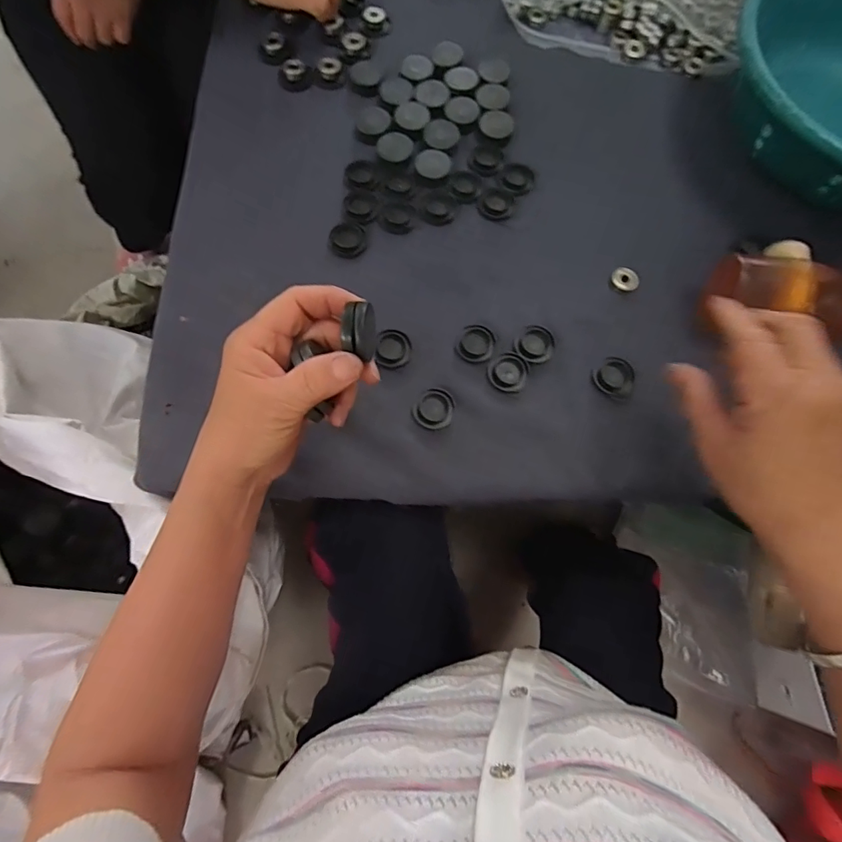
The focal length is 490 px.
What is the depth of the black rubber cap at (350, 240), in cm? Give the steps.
Opposite edges: (328, 240), (367, 240)
Real span ≈ 3.4 cm
Span in pixels = 367 - 328 = 39 px
Distance from the camera = focal length × real span / span in pixels = 490 × 3.4 / 39 = 42.7 cm
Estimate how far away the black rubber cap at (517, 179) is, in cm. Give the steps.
Opposite edges: (500, 179), (535, 179)
Real span ≈ 3.3 cm
Span in pixels = 535 - 500 = 35 px
Distance from the camera = focal length × real span / span in pixels = 490 × 3.3 / 35 = 46.2 cm
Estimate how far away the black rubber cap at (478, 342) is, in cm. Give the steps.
Opposite edges: (456, 344), (495, 344)
Real span ≈ 3.1 cm
Span in pixels = 495 - 456 = 39 px
Distance from the camera = focal length × real span / span in pixels = 490 × 3.1 / 39 = 38.9 cm
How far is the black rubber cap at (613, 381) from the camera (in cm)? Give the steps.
Opposite edges: (591, 377), (635, 377)
Real span ≈ 3.5 cm
Span in pixels = 635 - 591 = 44 px
Distance from the camera = focal length × real span / span in pixels = 490 × 3.5 / 44 = 39.0 cm
